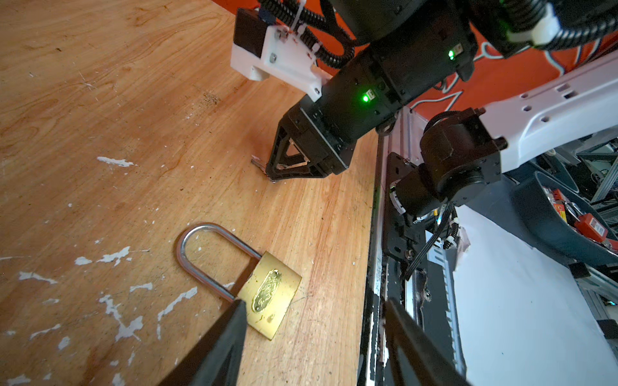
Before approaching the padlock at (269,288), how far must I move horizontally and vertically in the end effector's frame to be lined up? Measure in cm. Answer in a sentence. Move the gripper 4.0 centimetres to the left and 8.1 centimetres down.
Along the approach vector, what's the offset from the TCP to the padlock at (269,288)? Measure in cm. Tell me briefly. Looks like 7.8 centimetres.
